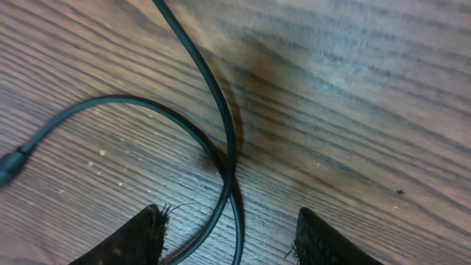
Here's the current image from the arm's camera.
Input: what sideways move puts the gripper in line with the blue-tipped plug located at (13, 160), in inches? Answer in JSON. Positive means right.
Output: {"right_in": -5.0}
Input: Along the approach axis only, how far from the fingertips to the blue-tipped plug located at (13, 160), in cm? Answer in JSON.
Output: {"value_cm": 4.3}
